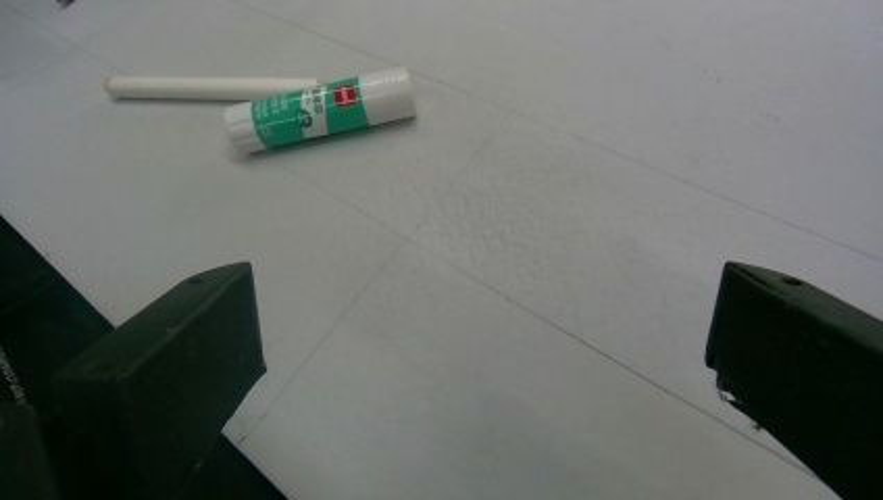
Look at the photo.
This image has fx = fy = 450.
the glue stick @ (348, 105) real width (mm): 24
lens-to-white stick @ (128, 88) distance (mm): 275
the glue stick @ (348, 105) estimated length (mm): 94
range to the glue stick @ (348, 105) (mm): 226
